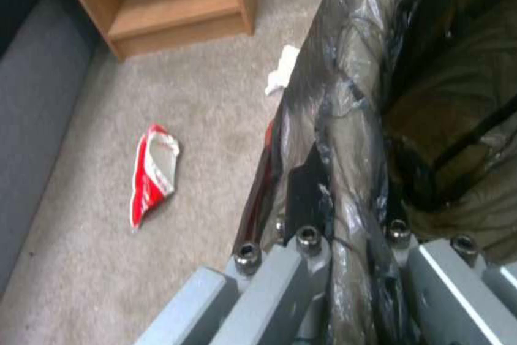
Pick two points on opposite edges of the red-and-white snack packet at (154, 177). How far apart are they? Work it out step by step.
Real span ≈ 8.0 cm
Edge pixels: (133, 174), (173, 180)
Span in the image = √((173 - 133)² + (180 - 174)²) = 40 px
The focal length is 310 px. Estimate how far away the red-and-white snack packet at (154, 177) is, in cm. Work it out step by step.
Distance = focal length · real span / span in the image = 310 · 8.0 / 40 = 62.0 cm
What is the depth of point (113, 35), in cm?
79.8
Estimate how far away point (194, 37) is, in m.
0.814
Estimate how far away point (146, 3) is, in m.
0.835
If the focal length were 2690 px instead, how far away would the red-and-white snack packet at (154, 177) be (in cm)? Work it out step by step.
Distance = focal length · real span / span in the image = 2690 · 8.0 / 40 = 538.0 cm
